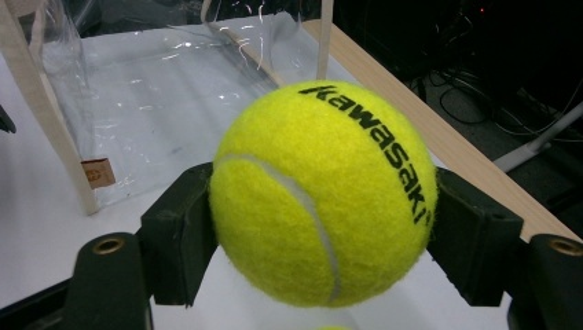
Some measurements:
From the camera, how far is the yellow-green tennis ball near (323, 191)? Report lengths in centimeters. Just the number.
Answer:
6.5
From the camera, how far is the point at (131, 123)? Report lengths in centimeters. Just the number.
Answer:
32.0
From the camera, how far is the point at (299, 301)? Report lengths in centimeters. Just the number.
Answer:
7.6
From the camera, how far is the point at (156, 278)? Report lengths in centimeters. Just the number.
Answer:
6.9
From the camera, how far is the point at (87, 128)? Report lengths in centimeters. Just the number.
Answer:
30.6
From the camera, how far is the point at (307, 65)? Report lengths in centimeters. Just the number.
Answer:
33.6
